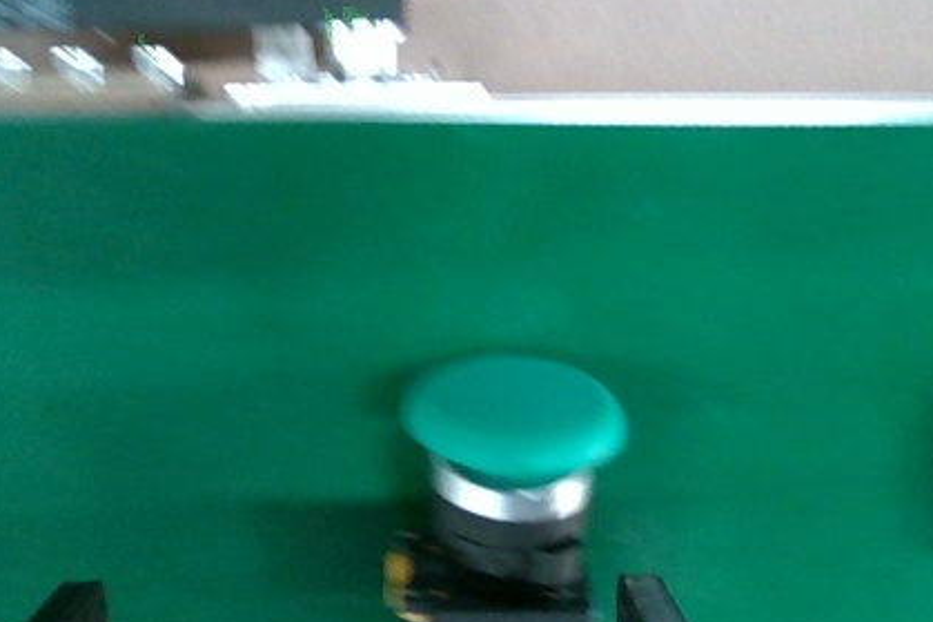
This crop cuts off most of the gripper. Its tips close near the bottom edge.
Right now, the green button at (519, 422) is 44 mm from the gripper tips.
